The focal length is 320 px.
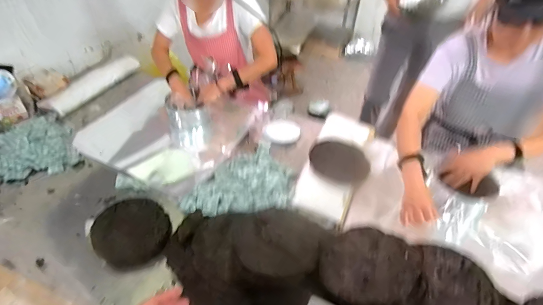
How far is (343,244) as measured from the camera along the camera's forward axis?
0.762 meters

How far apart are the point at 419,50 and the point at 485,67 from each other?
29.05 inches

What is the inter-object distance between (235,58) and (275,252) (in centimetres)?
88.4

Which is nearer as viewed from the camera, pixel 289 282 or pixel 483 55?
pixel 289 282

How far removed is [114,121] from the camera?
137.5cm

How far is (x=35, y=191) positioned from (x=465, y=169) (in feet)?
4.613

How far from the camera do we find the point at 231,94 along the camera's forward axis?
1407 millimetres

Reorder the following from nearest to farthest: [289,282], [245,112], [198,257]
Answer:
1. [289,282]
2. [198,257]
3. [245,112]

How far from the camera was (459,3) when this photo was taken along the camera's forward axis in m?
1.566

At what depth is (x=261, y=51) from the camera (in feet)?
4.161

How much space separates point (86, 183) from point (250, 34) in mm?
818

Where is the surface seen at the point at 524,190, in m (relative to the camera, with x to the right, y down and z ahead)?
(0.820, 0.126, 1.093)

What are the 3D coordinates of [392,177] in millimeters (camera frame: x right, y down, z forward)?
(452, 95, 1235)

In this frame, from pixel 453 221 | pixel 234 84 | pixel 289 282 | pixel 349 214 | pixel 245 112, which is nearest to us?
pixel 289 282

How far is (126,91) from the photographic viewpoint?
4.965 ft

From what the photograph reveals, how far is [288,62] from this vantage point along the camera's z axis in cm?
274.3

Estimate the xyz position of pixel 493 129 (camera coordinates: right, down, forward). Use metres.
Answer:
(0.759, -0.079, 1.157)

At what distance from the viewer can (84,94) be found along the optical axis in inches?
58.68

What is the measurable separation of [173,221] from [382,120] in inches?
57.34

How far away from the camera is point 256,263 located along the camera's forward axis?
0.730 meters

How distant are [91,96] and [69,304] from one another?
1023mm

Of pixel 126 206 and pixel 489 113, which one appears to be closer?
pixel 126 206

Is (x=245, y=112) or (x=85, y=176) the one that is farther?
(x=245, y=112)
